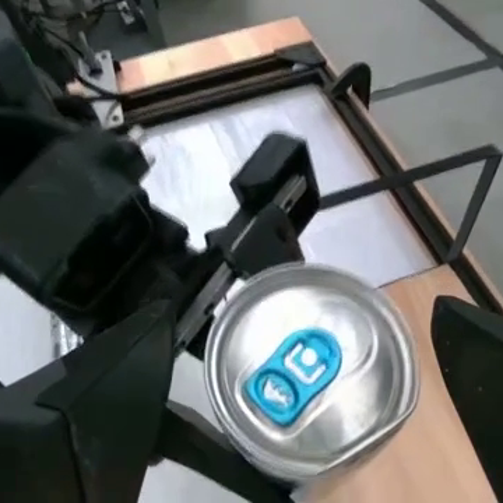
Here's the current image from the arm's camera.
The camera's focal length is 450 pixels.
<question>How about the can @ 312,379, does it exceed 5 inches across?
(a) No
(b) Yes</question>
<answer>(a) No</answer>
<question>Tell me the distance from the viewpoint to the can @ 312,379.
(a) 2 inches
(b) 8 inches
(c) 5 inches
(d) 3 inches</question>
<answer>(c) 5 inches</answer>
